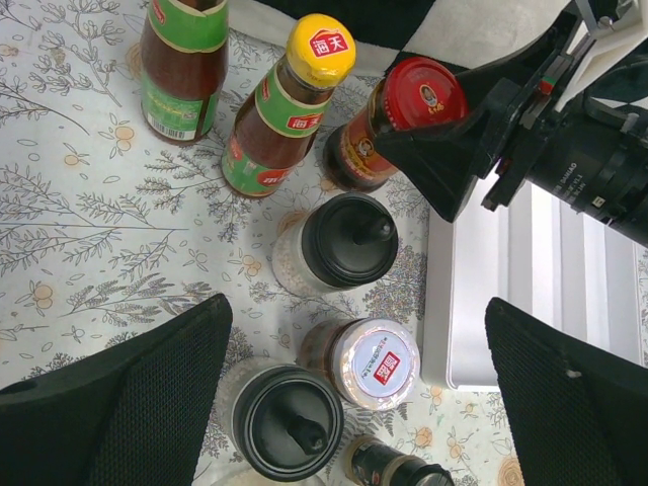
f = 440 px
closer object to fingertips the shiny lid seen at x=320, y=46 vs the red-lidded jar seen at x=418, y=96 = The shiny lid
